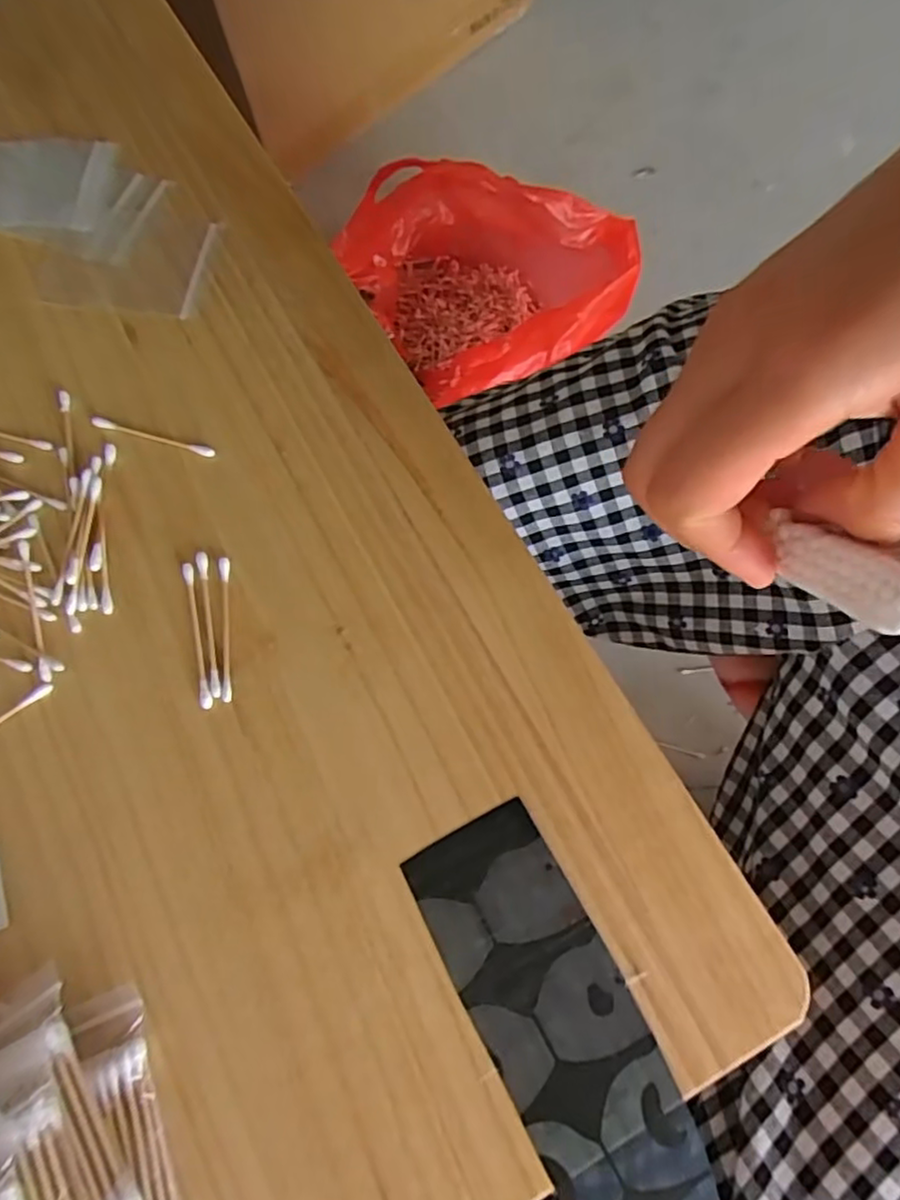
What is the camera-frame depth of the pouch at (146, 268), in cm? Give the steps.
Edge pixels: (44, 255), (215, 255)
Physical size across the view ~ 10.2 cm
Size in pixels = 215 - 44 = 171 px
Focal length ~ 640 px
Distance = focal length * physical size / size in pixels = 640 * 10.2 / 171 = 38.2 cm
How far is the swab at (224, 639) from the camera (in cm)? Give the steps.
Edge pixels: (224, 556), (226, 704)
Physical size across the view ~ 7.1 cm
Size in pixels = sqrt((226 - 224)**2 + (704 - 556)**2) = 148 px
Distance = focal length * physical size / size in pixels = 640 * 7.1 / 148 = 30.7 cm
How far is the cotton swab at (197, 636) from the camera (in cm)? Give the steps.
Edge pixels: (185, 562), (206, 710)
Physical size across the view ~ 7.2 cm
Size in pixels = sqrt((206 - 185)**2 + (710 - 562)**2) = 149 px
Distance = focal length * physical size / size in pixels = 640 * 7.2 / 149 = 30.9 cm
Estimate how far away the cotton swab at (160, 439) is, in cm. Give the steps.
Edge pixels: (89, 420), (216, 454)
Physical size across the view ~ 7.0 cm
Size in pixels = sqrt((216 - 89)**2 + (454 - 420)**2) = 131 px
Distance = focal length * physical size / size in pixels = 640 * 7.0 / 131 = 34.2 cm
